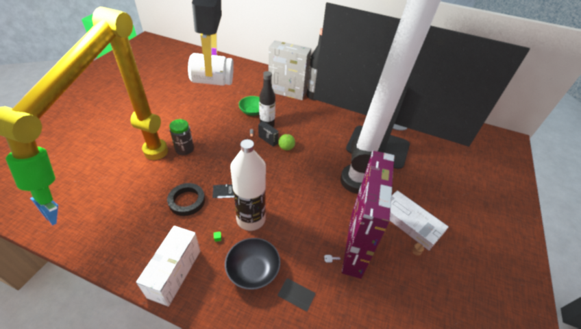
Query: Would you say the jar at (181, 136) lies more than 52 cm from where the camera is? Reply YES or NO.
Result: YES
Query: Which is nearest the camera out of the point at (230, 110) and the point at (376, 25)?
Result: point at (376, 25)
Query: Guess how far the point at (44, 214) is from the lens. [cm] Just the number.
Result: 82.0
